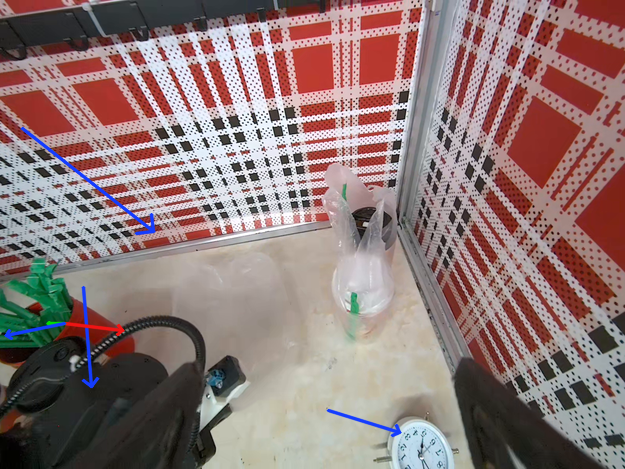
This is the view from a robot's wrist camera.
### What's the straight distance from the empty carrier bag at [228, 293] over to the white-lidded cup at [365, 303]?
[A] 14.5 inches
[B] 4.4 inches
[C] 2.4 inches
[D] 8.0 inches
[A]

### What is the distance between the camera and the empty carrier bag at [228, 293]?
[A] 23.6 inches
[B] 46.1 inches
[A]

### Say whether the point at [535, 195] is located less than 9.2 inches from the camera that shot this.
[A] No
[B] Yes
[A]

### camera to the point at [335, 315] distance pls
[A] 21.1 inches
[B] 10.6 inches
[A]

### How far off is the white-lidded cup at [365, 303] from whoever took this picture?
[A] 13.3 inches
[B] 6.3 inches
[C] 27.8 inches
[A]

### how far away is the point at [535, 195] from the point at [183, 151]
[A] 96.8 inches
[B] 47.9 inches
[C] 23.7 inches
[C]

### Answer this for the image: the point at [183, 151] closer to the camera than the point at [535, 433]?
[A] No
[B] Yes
[A]

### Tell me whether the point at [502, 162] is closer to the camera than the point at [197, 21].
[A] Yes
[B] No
[A]

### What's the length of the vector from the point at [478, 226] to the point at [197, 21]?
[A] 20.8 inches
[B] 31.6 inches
[A]

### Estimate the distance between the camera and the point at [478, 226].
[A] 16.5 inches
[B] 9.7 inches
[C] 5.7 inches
[A]

